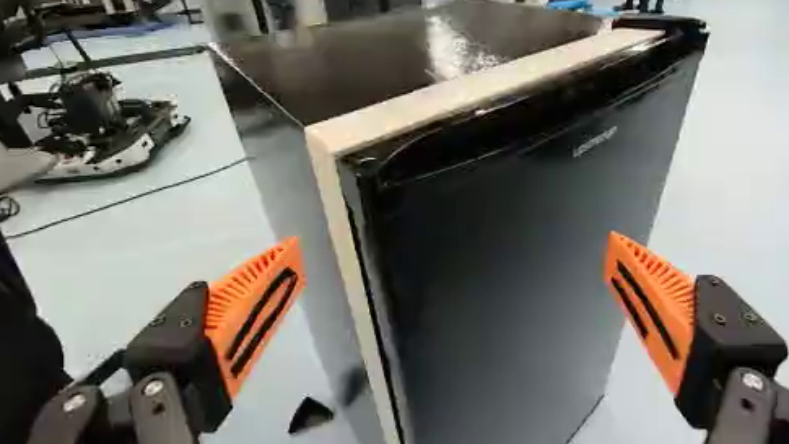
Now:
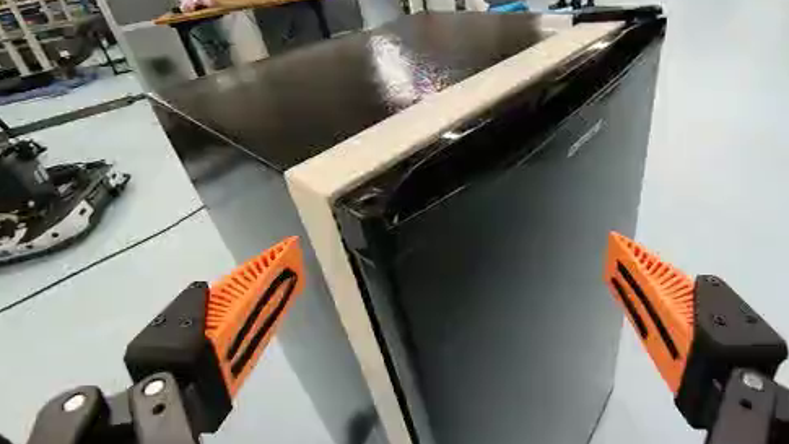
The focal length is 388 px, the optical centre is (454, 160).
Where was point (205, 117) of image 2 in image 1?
[256, 73]
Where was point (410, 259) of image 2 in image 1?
[397, 219]
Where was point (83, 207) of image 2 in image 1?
[146, 140]
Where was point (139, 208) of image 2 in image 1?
[194, 149]
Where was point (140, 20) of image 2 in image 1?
out of view
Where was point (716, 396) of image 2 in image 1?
on the gripper
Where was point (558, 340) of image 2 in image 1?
[544, 331]
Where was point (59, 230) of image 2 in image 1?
[122, 157]
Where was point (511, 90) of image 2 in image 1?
[524, 84]
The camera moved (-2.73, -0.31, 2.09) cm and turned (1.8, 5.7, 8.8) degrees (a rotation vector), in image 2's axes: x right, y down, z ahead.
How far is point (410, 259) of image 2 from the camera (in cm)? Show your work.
In image 1: (397, 219)
Lens distortion: small
Without the rotation = (397, 219) rotated by (-1.8, -5.7, -8.8) degrees = (368, 244)
Shift in x = 368 − 410 = -42 px
Pixels from centre = 368 − 454 = -86 px
Depth = (focal length × move right − pixels from centre × move ahead) ÷ shift = (388 × (-2.73) − (-86) × 2.09) ÷ (-42) = (-1059.24 − (-179.74)) ÷ (-42) = -879.5 ÷ (-42) = 20.9 cm
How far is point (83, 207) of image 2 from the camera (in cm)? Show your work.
In image 1: (146, 140)
Lens distortion: small
Without the rotation = (146, 140) rotated by (-1.8, -5.7, -8.8) degrees = (79, 206)
Shift in x = 79 − 83 = -4 px, too small to triangulate
Depth by eye ≈ 170.7 cm
